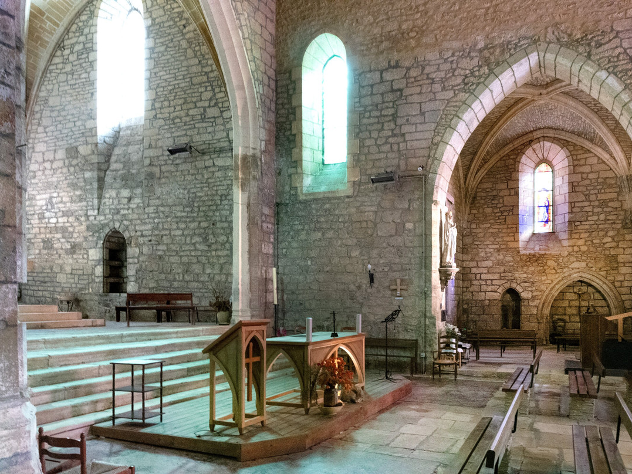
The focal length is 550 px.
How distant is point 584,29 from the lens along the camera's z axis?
8049 millimetres

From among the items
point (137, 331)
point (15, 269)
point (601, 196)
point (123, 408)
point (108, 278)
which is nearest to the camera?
point (15, 269)

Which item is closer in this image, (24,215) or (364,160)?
(24,215)

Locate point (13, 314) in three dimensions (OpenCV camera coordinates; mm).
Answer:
(-1564, 399, 2823)

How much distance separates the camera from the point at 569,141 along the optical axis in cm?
1411

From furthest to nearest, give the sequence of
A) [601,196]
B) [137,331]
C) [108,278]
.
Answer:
[601,196], [108,278], [137,331]

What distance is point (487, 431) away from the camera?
4.06 m

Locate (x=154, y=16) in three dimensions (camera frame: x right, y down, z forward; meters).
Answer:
(-3.31, -4.50, 11.14)

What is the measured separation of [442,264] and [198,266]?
15.0 ft

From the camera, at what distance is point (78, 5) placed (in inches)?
471

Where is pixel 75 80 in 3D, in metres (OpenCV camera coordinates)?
(-5.37, -3.49, 12.18)

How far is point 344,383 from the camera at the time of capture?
542 cm

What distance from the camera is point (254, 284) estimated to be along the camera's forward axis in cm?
925

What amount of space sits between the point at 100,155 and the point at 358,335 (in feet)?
25.5

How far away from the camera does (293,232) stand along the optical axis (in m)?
9.99

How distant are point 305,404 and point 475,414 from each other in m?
1.93

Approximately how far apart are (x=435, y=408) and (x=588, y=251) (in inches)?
369

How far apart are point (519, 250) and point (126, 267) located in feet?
32.5

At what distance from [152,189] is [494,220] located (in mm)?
9100

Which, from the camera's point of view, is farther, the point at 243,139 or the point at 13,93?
the point at 243,139

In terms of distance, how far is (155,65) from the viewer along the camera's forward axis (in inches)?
436

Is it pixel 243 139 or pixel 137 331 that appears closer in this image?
pixel 137 331

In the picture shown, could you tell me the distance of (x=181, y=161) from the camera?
35.3 feet
